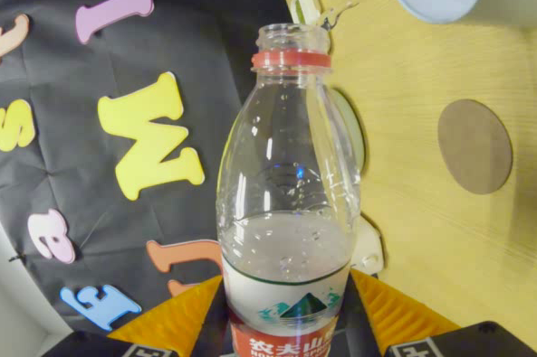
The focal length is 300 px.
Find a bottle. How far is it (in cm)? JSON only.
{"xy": [291, 177], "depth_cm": 9.6}
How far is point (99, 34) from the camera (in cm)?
67.6
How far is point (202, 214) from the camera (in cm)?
76.6
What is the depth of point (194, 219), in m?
0.767
